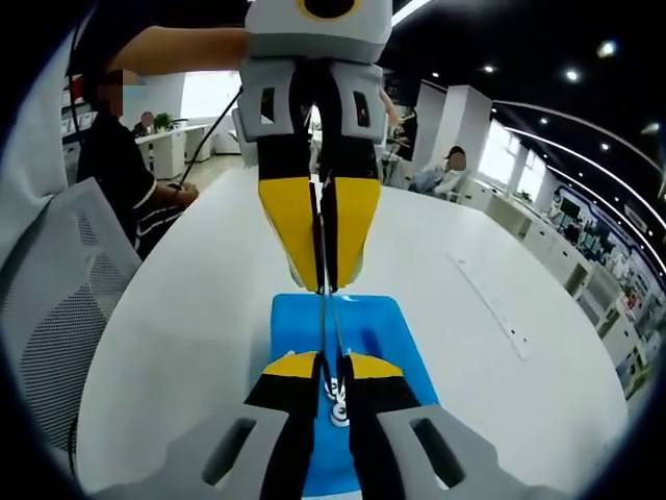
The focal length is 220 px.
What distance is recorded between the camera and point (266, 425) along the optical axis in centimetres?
4.7

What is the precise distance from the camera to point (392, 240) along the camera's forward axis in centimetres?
44.5

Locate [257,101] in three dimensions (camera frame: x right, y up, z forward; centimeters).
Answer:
(-3.8, 7.5, 8.4)

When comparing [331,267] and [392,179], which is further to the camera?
[392,179]

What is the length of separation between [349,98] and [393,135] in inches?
76.81

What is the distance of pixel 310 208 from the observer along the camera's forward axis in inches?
3.39

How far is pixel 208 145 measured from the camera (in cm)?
336.9

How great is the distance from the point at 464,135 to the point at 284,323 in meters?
4.471

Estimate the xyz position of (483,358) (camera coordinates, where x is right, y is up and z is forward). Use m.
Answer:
(0.202, -0.142, 0.225)

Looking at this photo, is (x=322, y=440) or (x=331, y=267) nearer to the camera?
(x=331, y=267)

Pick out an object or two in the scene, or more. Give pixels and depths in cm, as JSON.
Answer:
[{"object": "container", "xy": [390, 324], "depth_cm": 21.0}]

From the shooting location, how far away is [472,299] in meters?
0.330

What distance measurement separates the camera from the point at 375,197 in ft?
0.300

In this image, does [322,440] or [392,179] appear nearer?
[322,440]

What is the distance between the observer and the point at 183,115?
3.078 meters

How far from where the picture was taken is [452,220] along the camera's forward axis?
2.212ft

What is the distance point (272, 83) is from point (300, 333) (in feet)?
0.701
